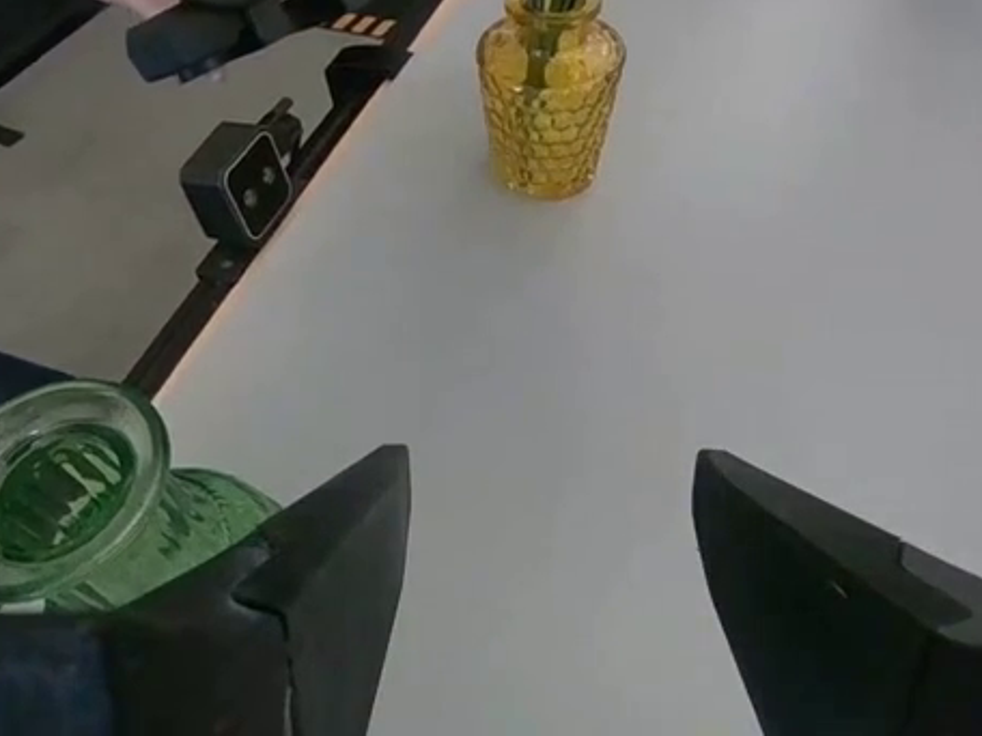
Relative to the jaws, the side-to-side position of the green vase seen at 61,489 is 10.7 cm left.
Counting only the direction the gripper points, the green vase seen at 61,489 is ahead of the jaw tips by 3.8 cm.
The tool-frame vertical offset from the gripper line to the green vase seen at 61,489 comes out to 2.7 cm down.
